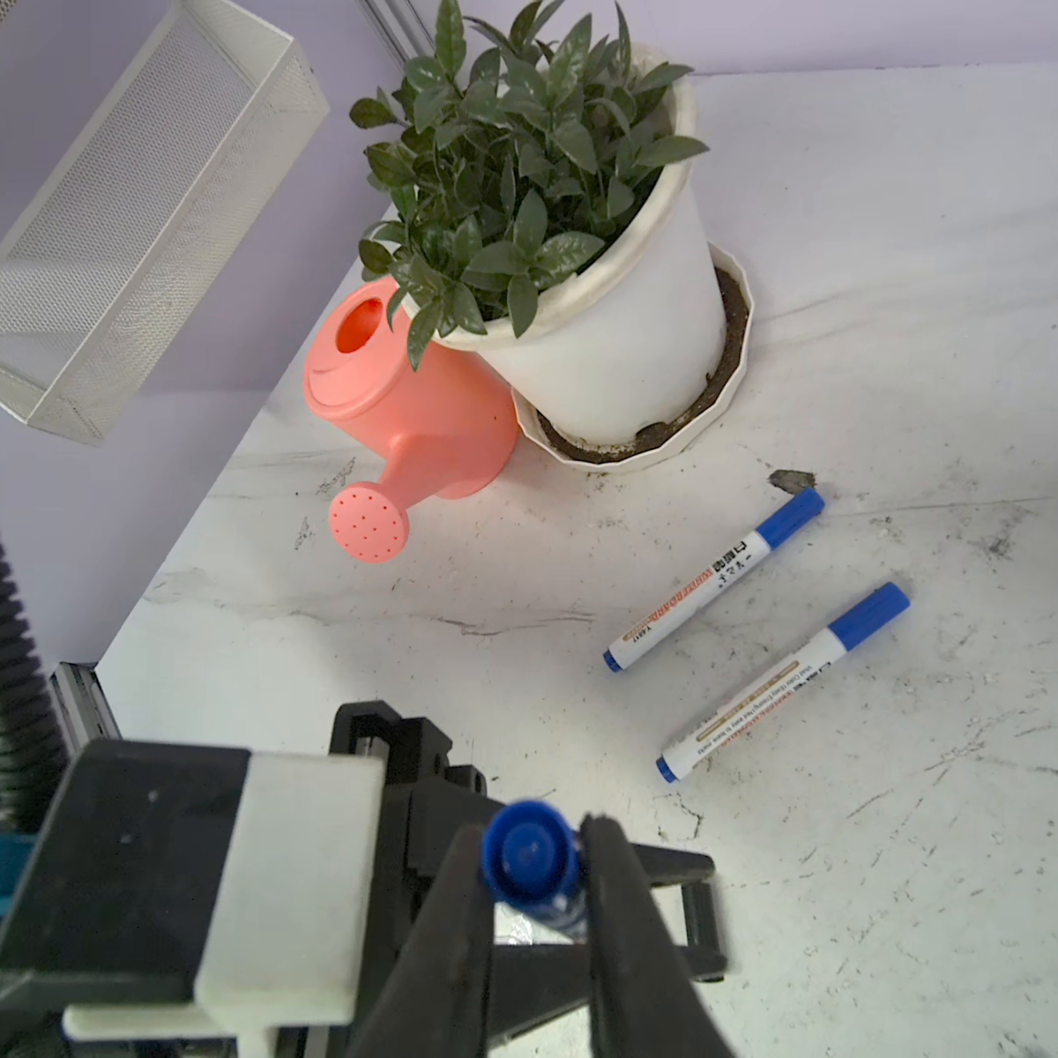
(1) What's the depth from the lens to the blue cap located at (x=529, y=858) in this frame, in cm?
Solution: About 7.8 cm from the camera.
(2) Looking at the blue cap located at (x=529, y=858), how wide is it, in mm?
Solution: About 13 mm across.
